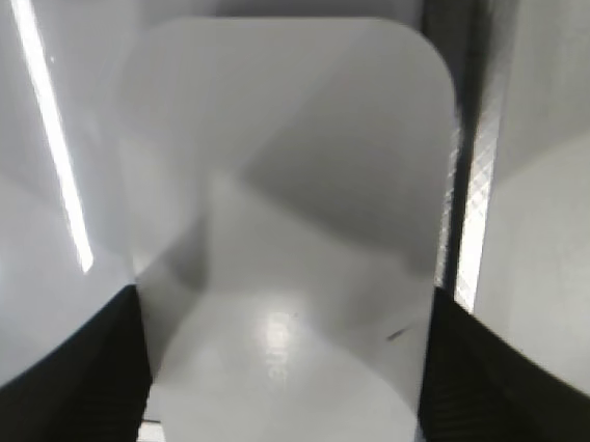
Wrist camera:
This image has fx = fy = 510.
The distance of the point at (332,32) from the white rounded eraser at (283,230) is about 37 mm.
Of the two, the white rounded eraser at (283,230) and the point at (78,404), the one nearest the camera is the point at (78,404).
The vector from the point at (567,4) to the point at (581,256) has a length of 64 mm.
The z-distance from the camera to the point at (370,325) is 105 mm.
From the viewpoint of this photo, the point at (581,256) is 136 mm away.
